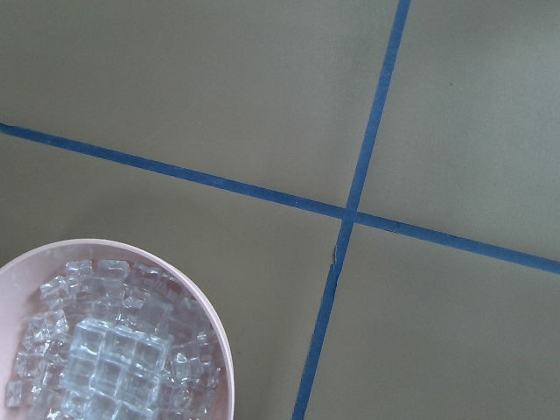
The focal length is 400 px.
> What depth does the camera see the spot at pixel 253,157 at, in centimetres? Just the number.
37
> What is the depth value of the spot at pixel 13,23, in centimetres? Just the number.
40
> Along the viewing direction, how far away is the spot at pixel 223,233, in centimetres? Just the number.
36
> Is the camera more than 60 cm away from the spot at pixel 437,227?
nope
